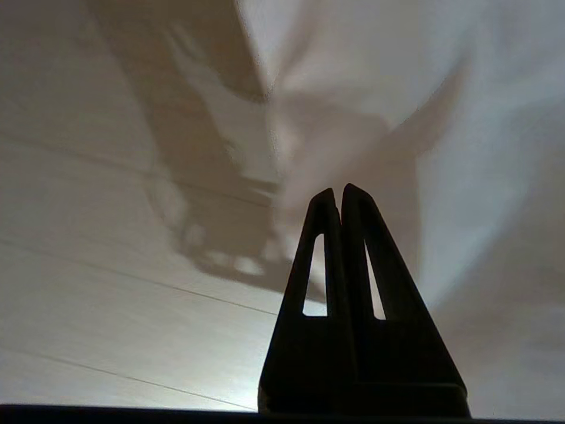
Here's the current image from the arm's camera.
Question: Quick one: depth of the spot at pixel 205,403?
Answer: 75 cm

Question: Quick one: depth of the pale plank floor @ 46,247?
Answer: 76 cm

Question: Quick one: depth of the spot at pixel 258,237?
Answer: 73 cm

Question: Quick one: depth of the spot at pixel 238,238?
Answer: 74 cm

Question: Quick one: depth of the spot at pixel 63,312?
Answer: 76 cm

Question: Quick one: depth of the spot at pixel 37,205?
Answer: 75 cm

